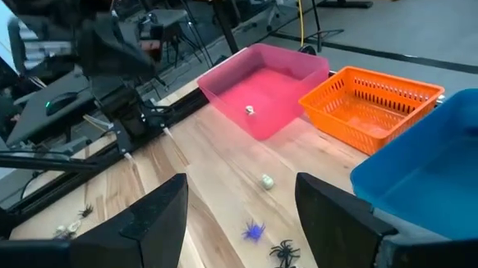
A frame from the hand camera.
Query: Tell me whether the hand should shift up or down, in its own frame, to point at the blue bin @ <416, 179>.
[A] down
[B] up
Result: A
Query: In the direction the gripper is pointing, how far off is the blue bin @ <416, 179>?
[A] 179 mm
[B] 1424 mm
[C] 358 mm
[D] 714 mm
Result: A
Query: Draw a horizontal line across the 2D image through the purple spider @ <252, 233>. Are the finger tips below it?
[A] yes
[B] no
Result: B
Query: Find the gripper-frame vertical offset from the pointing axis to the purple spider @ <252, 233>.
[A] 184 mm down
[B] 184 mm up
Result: A
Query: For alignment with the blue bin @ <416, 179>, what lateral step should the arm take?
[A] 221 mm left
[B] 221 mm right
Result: B
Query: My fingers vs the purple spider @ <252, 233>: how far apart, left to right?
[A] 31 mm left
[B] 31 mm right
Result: B
